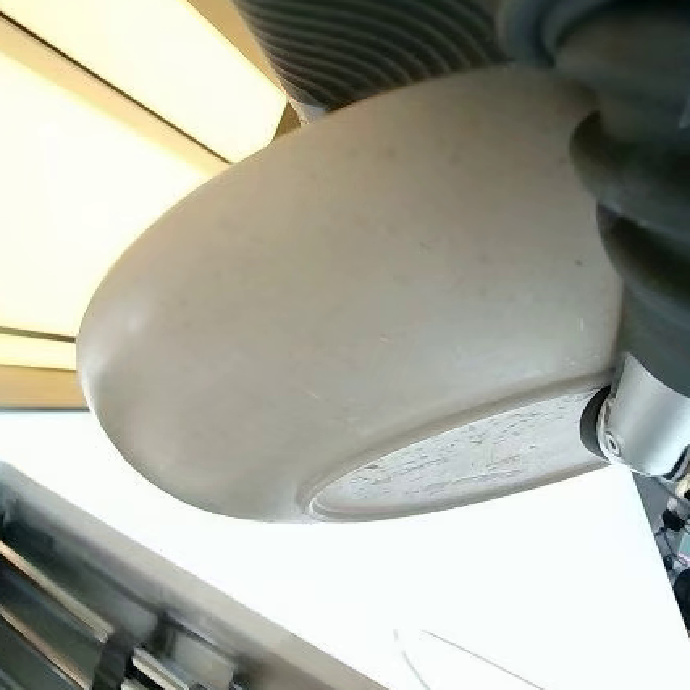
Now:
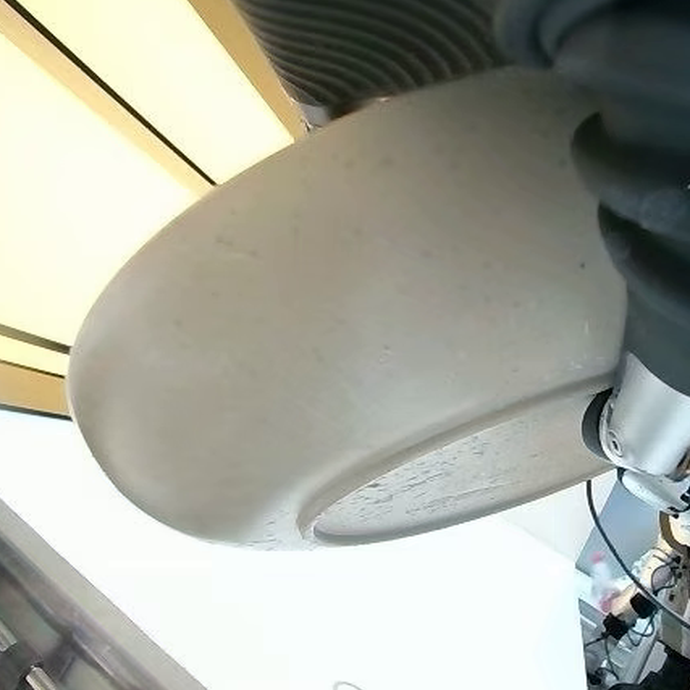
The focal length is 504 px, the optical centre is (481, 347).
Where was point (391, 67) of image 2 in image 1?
on the gripper
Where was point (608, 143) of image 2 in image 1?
on the gripper
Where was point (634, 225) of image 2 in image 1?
on the gripper
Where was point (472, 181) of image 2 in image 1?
moved
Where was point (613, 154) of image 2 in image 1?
on the gripper
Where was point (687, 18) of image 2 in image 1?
on the gripper
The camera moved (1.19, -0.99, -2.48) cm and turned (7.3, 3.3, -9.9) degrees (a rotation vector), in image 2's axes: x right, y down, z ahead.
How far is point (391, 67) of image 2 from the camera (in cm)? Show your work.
In image 1: it moves with the camera, so can't triangulate
Depth by eye: about 7.8 cm
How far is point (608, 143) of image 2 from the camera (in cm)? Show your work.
In image 1: it moves with the camera, so can't triangulate
Depth by eye: about 6.2 cm
